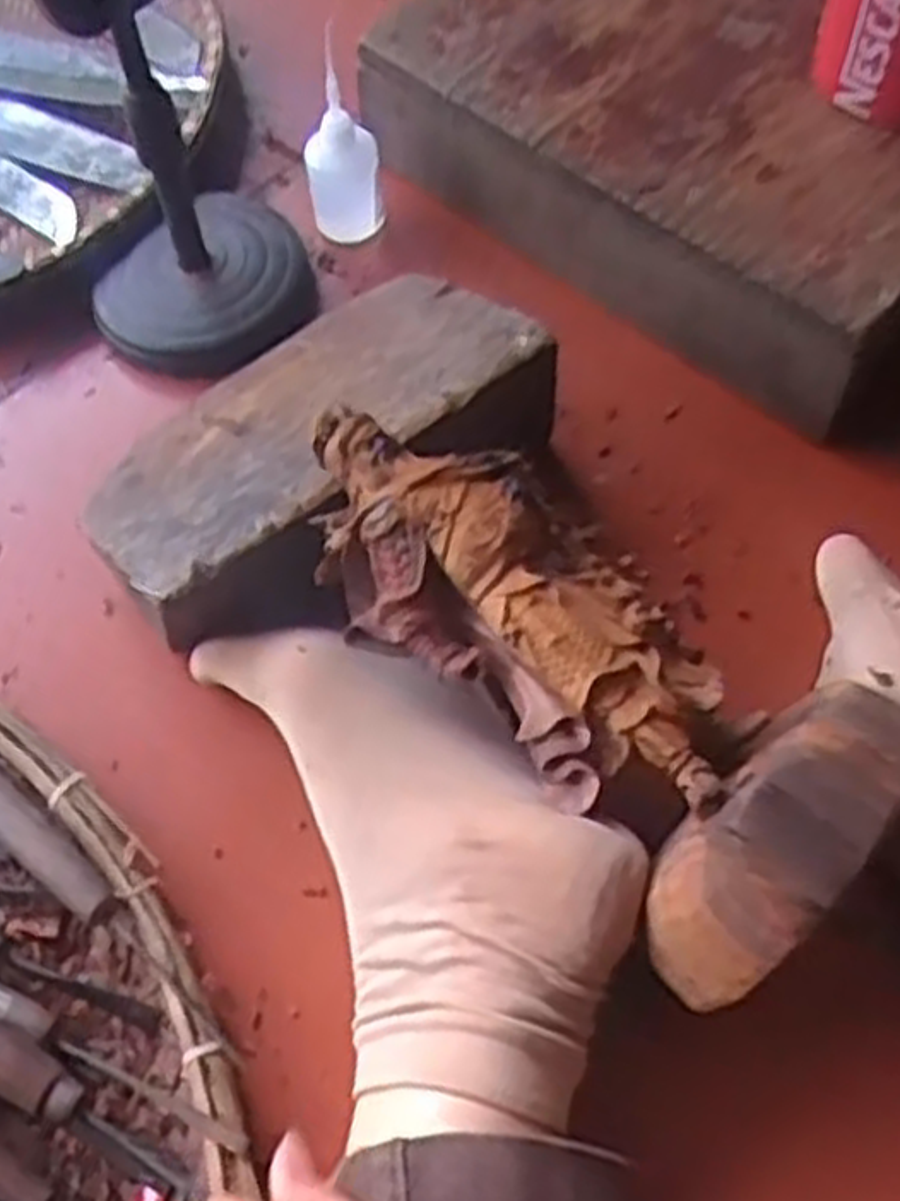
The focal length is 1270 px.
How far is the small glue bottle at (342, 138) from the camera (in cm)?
63.1
